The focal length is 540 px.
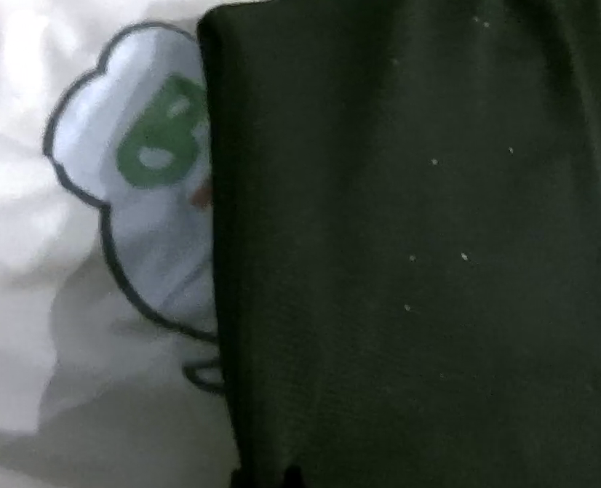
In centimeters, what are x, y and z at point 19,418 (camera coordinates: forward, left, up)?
(18.0, 10.9, -6.3)

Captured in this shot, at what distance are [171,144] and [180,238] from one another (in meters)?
0.04

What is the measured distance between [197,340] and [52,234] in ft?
0.25

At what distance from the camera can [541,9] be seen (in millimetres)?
338

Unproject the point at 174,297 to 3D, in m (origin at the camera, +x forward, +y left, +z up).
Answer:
(0.222, 0.052, -0.022)

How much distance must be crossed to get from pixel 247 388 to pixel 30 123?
14.4 centimetres

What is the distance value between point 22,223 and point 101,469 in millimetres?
104

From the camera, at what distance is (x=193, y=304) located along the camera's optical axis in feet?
0.74

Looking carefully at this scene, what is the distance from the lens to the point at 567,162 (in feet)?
1.06

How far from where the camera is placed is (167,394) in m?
0.21

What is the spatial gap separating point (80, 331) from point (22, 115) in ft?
0.32

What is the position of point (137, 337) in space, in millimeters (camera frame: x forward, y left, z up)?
(212, 66, -37)

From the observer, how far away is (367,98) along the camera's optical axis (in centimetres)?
24.4

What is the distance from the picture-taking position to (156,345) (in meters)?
0.21

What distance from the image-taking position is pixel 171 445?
209 mm

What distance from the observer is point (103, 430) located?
0.644 feet

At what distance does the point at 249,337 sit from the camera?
17.2 cm

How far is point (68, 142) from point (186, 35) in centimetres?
7.9
